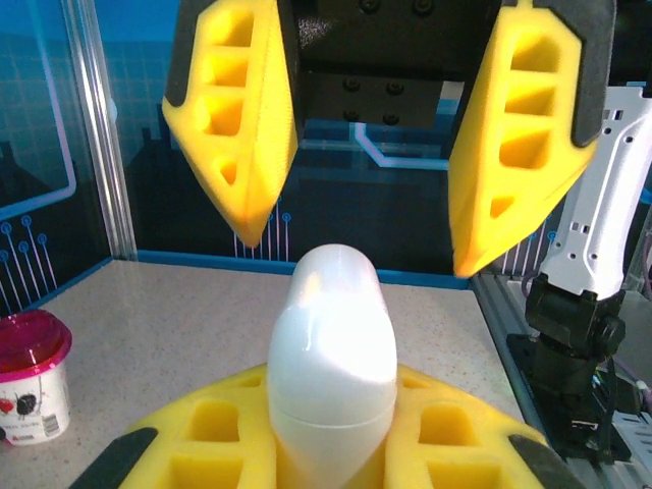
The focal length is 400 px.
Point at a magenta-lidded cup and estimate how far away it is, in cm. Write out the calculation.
Location: (35, 340)
Edges: (36, 311), (36, 443)
Apparent size = 443 − 311 = 132 px
Actual size ≈ 13.0 cm
Depth = focal length × actual size / apparent size = 400 × 13.0 / 132 = 39.4 cm
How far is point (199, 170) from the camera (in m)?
0.10
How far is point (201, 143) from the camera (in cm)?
9.6
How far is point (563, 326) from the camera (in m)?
0.41
